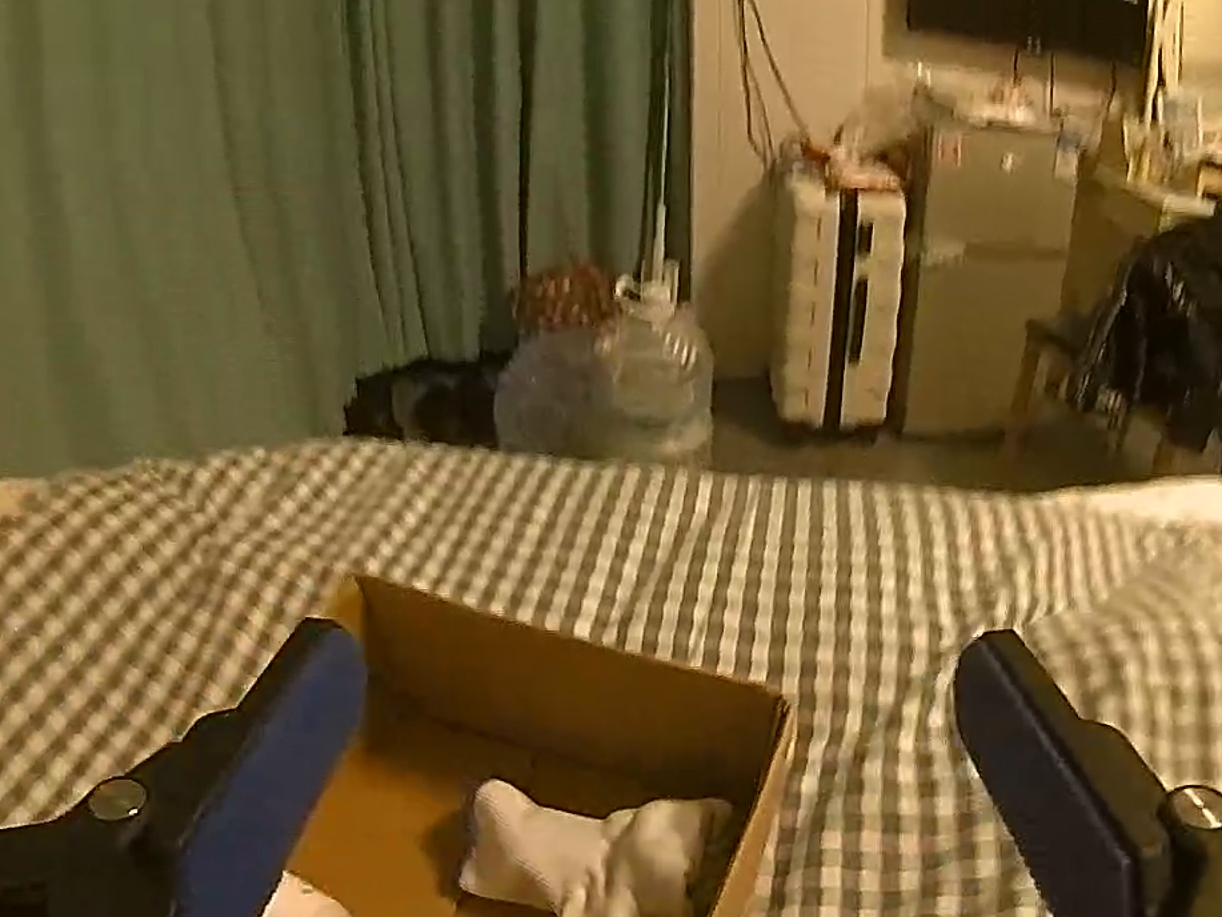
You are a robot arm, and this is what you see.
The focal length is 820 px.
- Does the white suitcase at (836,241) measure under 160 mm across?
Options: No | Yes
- No
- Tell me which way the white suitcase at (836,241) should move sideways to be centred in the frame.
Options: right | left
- left
